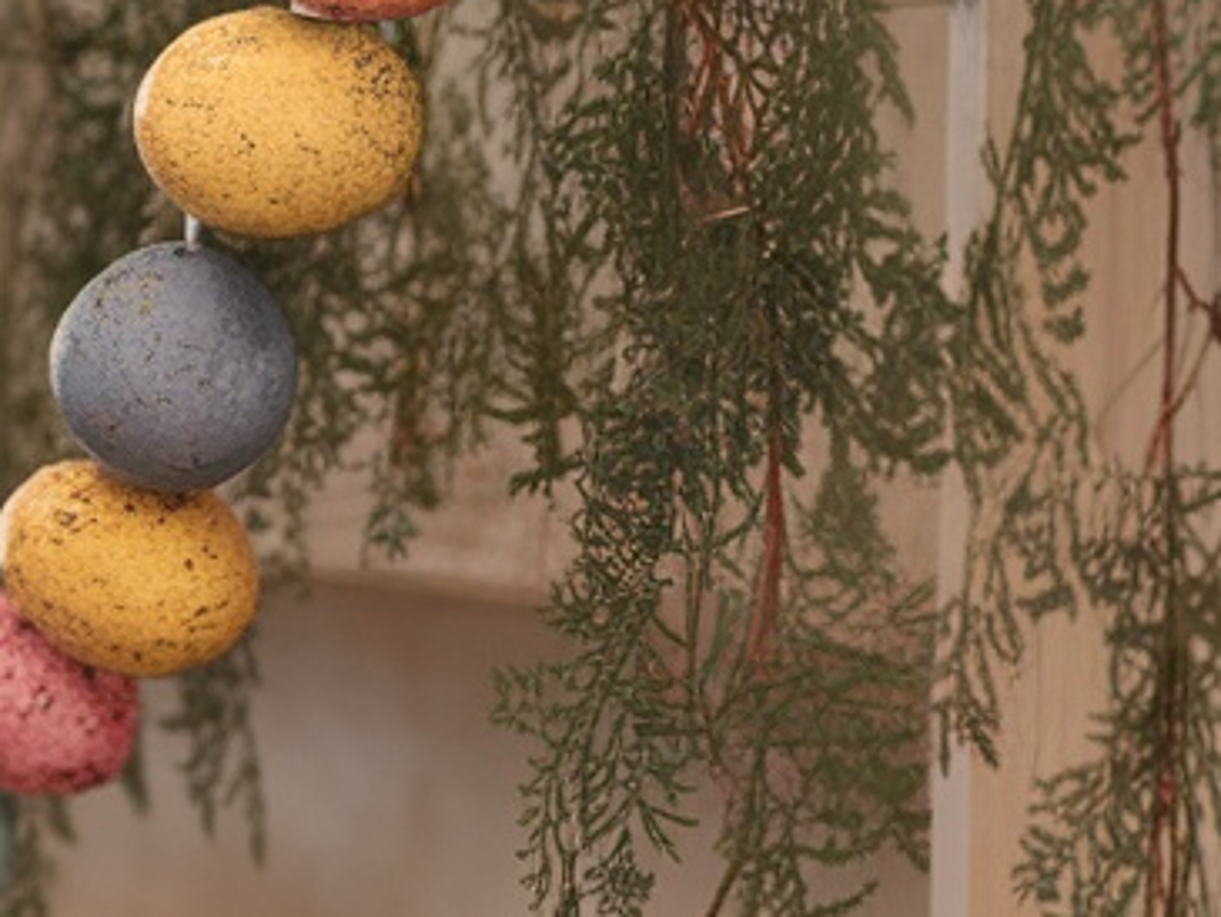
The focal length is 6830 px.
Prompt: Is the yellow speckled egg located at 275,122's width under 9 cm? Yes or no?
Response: Yes

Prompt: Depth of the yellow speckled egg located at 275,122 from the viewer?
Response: 126 cm

